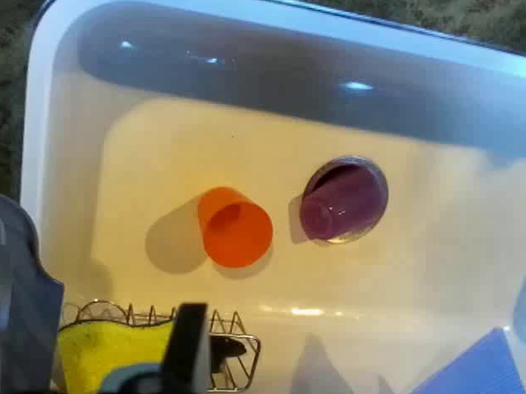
Q1. After applying np.flipud to the image, which would appear lower, the yellow sponge or the orange cup?
A1. the orange cup

Q2. From the camera's view, would pushing the yellow sponge on its left side make it slide toward the orange cup?
A2. yes

Q3. If you spun the picture half a turn, which of the yellow sponge or the orange cup would sit lower in the frame?
A3. the orange cup

Q4. In photo terms, if a rope tied to the yellow sponge is pulled leftwards, does the yellow sponge move away from the centre or toward the centre?
A4. away from the centre

